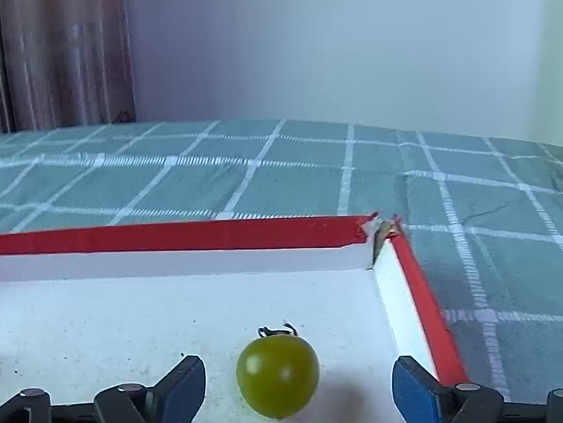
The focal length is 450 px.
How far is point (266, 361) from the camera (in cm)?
17.6
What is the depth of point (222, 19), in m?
1.057
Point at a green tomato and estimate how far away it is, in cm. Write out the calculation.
Location: (279, 370)
Edges: (247, 402), (307, 342)
Size in the image = √((307 − 247)² + (402 − 342)²) = 85 px
True size ≈ 3.6 cm
Depth = focal length × true size ÷ size in the image = 450 × 3.6 ÷ 85 = 19.1 cm
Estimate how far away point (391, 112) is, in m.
1.027
